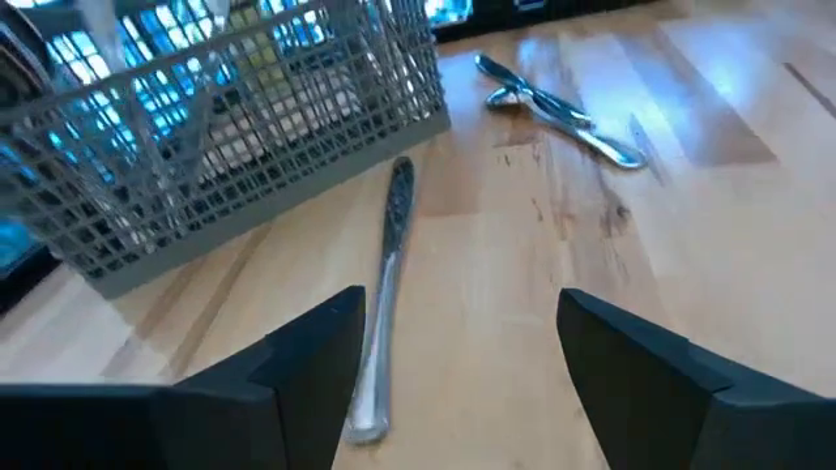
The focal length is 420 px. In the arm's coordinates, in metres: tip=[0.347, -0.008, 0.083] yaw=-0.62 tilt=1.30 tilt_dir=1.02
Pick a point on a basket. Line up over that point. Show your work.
Basket: at (161, 157)
Going straight down, the gripper lands: below the image
Offset right in the image ≈ -0.192 m
Offset up in the image ≈ 0.185 m
Image right, in the arm's axes = (cos(yaw), sin(yaw)) = (cos(-0.62), sin(-0.62)) = (0.814, -0.581)
Image up, in the arm's axes = (-sin(yaw), cos(yaw)) = (0.581, 0.814)
Move = offset right * image right + offset up * image up = -0.192 * (0.814, -0.581) + 0.185 * (0.581, 0.814) = (-0.049, 0.262) m
Target = tip + move = (0.347, -0.008) + (-0.049, 0.262) = (0.298, 0.254) m
Length of the move = sqrt((-0.049)^2 + 0.262^2) = 0.267 m
Lined up already (within 0.02 m)? 0.267 >= 0.02, so no
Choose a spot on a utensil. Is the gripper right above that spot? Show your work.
Utensil: at (367, 423)
Going straight down, the gripper lands: below the image
Offset right in the image ≈ -0.056 m
Offset up in the image ≈ 0.027 m
Image right, in the arm's axes = (cos(yaw), sin(yaw)) = (cos(-0.62), sin(-0.62)) = (0.814, -0.581)
Image up, in the arm's axes = (-sin(yaw), cos(yaw)) = (0.581, 0.814)
Move = offset right * image right + offset up * image up = -0.056 * (0.814, -0.581) + 0.027 * (0.581, 0.814) = (-0.030, 0.055) m
Target = tip + move = (0.347, -0.008) + (-0.030, 0.055) = (0.317, 0.047) m
Length of the move = sqrt((-0.030)^2 + 0.055^2) = 0.063 m
Lined up (within 0.02 m)? 0.063 >= 0.02, so no
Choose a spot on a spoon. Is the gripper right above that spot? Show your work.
Spoon: at (555, 106)
Going straight down, the gripper lands: below the image
Offset right in the image ≈ 0.090 m
Offset up in the image ≈ 0.280 m
Image right, in the arm's axes = (cos(yaw), sin(yaw)) = (cos(-0.62), sin(-0.62)) = (0.814, -0.581)
Image up, in the arm's axes = (-sin(yaw), cos(yaw)) = (0.581, 0.814)
Move = offset right * image right + offset up * image up = 0.090 * (0.814, -0.581) + 0.280 * (0.581, 0.814) = (0.236, 0.176) m
Target = tip + move = (0.347, -0.008) + (0.236, 0.176) = (0.583, 0.168) m
Length of the move = sqrt(0.236^2 + 0.176^2) = 0.294 m
Lined up (within 0.02 m)? 0.294 >= 0.02, so no
